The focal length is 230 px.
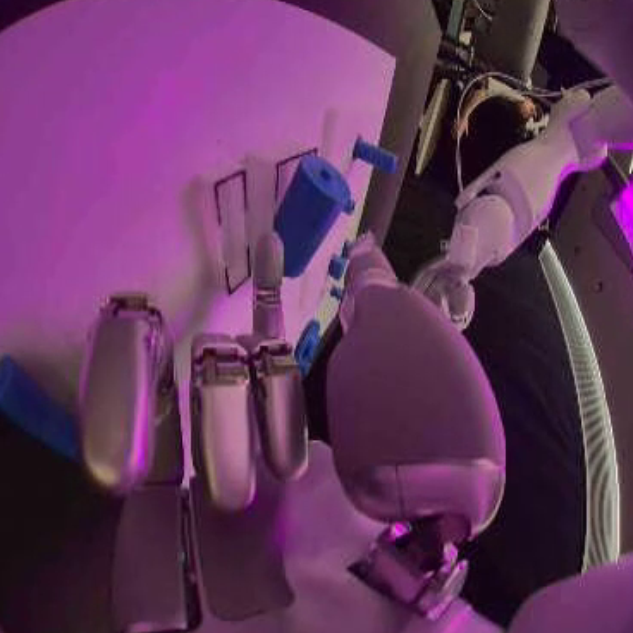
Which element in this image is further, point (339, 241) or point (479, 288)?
point (479, 288)

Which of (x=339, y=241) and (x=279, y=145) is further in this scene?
(x=339, y=241)

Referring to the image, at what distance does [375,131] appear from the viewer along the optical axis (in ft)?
0.799

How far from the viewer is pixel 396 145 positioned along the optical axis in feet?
1.241

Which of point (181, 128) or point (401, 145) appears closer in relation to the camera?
point (181, 128)

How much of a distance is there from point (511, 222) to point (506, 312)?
1.407m

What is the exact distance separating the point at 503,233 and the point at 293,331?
32.2cm

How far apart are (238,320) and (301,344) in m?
0.165

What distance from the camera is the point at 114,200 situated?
0.060m

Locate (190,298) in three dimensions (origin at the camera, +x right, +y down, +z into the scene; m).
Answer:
(-0.069, -0.008, 0.115)

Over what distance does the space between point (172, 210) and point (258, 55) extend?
0.073 meters

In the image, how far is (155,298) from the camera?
9.4 cm

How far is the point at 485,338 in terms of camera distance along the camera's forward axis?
1.117 m

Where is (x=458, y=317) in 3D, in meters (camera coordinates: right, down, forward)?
(0.217, 0.002, 0.317)

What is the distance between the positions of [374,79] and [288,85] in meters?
0.143

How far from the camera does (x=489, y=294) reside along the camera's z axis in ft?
4.286

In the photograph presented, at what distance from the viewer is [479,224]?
279mm

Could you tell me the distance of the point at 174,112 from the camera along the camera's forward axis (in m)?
0.065

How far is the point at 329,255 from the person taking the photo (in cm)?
28.3

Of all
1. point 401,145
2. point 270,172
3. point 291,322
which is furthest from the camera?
point 401,145

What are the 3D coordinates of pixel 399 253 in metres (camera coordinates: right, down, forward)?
(0.498, -0.297, 1.311)

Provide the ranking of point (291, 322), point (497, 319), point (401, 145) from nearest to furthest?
1. point (291, 322)
2. point (401, 145)
3. point (497, 319)

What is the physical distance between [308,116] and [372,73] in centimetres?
11.5
